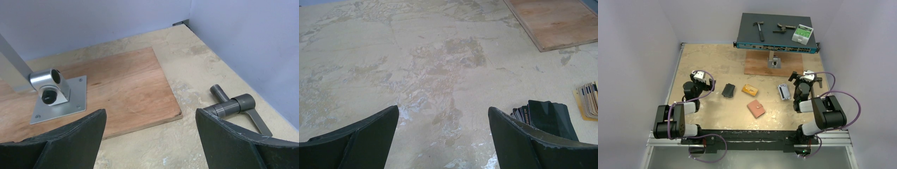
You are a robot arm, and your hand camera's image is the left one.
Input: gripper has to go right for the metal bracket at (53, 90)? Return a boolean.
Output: False
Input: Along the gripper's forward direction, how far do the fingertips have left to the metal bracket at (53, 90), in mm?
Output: 97 millimetres ahead.
